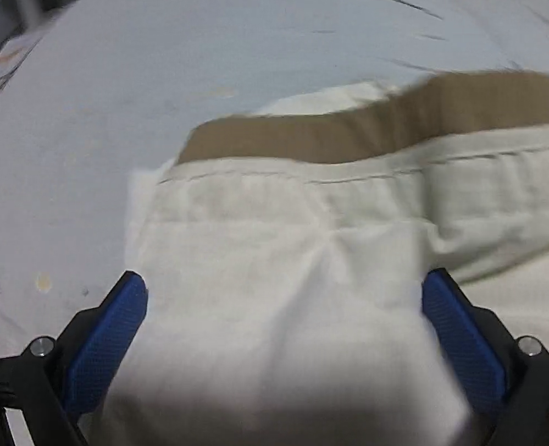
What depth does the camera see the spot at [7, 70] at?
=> 804 mm
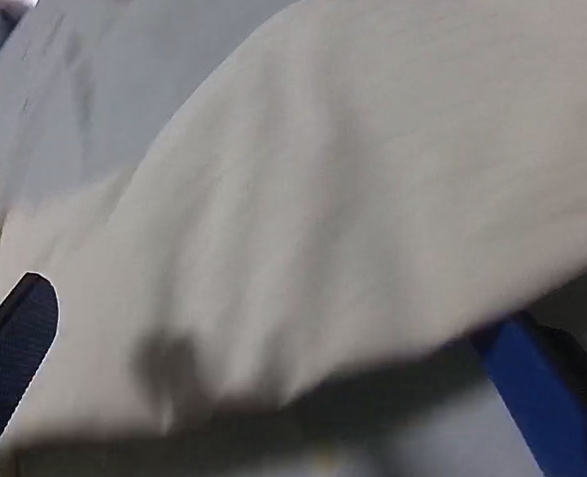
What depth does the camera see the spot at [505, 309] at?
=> 102 mm
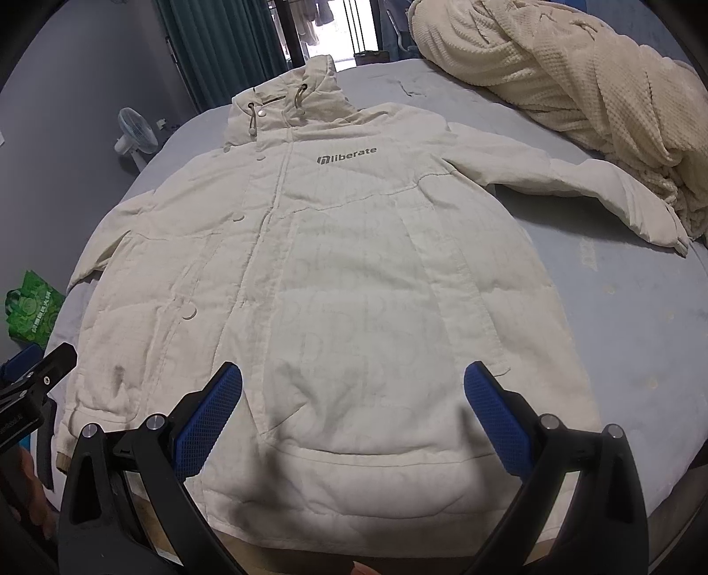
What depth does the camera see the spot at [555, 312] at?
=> 163 mm
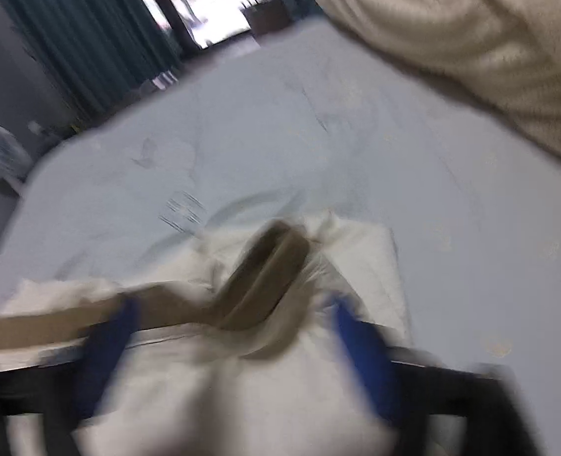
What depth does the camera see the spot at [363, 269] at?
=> 238 mm
